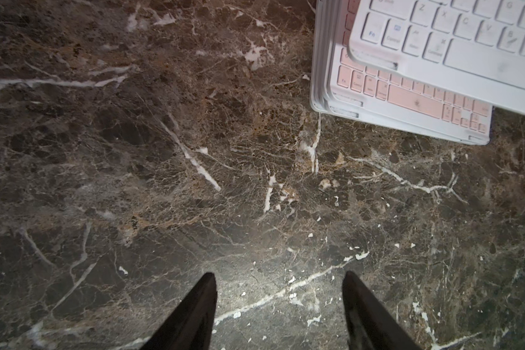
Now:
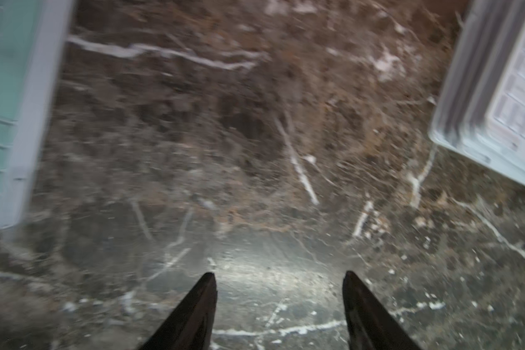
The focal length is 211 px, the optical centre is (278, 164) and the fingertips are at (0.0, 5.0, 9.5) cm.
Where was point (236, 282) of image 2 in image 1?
[154, 285]
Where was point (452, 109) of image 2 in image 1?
[319, 81]
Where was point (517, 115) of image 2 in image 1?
[354, 78]
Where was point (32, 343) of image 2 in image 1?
out of view
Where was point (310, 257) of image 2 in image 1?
[226, 241]
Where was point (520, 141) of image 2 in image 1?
[365, 98]
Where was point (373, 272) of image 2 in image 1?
[293, 240]
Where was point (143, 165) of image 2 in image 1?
[26, 193]
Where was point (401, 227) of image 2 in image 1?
[309, 192]
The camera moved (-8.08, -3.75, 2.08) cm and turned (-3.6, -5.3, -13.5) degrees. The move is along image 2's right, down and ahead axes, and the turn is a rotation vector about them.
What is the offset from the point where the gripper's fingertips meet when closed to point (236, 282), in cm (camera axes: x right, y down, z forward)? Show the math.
Same point in image 1: (154, 285)
Lens distortion: small
With the camera's turn undone = (154, 285) rotated by (3.6, 5.3, 13.5) degrees = (161, 235)
Disparity in x = 161 − 236 = -75 px
Pixels from centre = 161 − 278 = -117 px
Depth = (focal length × move right − pixels from centre × move ahead) ÷ disparity = (211 × (-8.08) − (-117) × 2.08) ÷ (-75) = (-1704.88 − (-243.36)) ÷ (-75) = -1461.52 ÷ (-75) = 19.5 cm
Right of the camera ≈ -3.9 cm
Down from the camera ≈ 10.3 cm
From the fingertips = (right, down, depth) − fingertips = (-3.9, 10.3, 19.5) − (0.0, 5.0, 9.5) = (-3.9, 5.3, 10.0) cm
Would the fingertips close on that exact spot? no
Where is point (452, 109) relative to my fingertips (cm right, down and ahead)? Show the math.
Same point in image 1: (319, 81)
Lens distortion: small
With the camera's turn undone = (319, 81) rotated by (3.6, 5.3, 13.5) degrees = (362, 78)
Disparity in x = 362 − 452 = -90 px
Pixels from centre = 362 − 278 = 84 px
Depth = (focal length × move right − pixels from centre × move ahead) ÷ disparity = (211 × (-8.08) − 84 × 2.08) ÷ (-90) = (-1704.88 − 174.72) ÷ (-90) = -1879.6 ÷ (-90) = 20.9 cm
Right of the camera ≈ 17.4 cm
Down from the camera ≈ -5.2 cm
From the fingertips = (right, down, depth) − fingertips = (17.4, -5.2, 20.9) − (0.0, 5.0, 9.5) = (17.4, -10.2, 11.4) cm
Would the fingertips close on that exact spot? no
